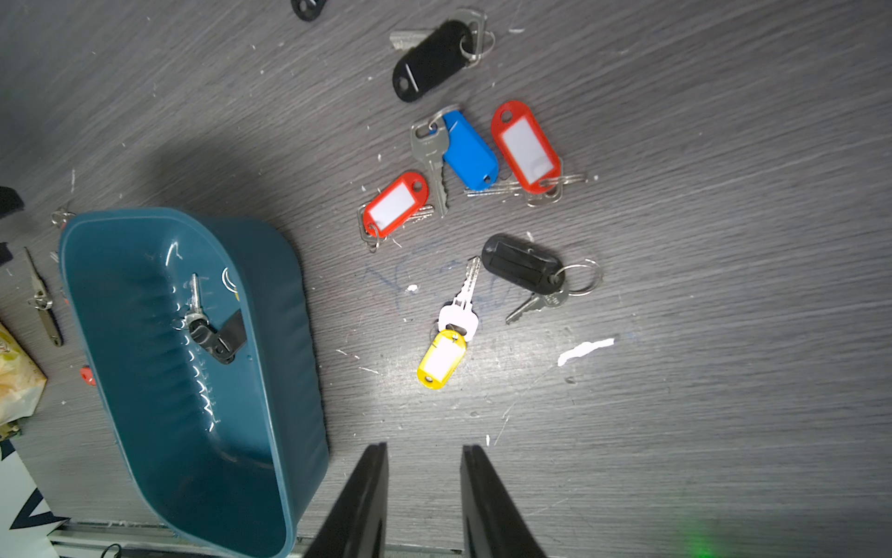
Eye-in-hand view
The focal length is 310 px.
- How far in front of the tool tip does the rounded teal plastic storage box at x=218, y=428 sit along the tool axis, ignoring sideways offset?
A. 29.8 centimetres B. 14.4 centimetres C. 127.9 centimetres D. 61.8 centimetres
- B.
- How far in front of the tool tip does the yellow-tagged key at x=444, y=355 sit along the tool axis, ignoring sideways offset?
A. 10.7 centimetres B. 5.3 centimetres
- A.
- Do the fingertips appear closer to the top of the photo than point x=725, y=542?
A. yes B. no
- A.
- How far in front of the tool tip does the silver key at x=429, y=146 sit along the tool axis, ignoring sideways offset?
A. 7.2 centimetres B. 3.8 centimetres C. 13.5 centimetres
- C.
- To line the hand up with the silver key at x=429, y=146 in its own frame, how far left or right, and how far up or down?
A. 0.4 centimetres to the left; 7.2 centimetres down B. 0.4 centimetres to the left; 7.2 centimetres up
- B.
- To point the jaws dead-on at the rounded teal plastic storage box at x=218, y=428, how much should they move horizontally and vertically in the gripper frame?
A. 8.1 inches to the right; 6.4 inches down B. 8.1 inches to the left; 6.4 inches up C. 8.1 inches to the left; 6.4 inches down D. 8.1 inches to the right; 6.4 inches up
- C.
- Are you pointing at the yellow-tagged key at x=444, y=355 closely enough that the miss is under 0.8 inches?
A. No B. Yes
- A.
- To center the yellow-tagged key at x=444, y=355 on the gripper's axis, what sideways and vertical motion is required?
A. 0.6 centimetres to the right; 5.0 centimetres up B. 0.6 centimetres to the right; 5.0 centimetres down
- B.
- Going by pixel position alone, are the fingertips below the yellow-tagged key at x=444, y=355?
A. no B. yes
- B.
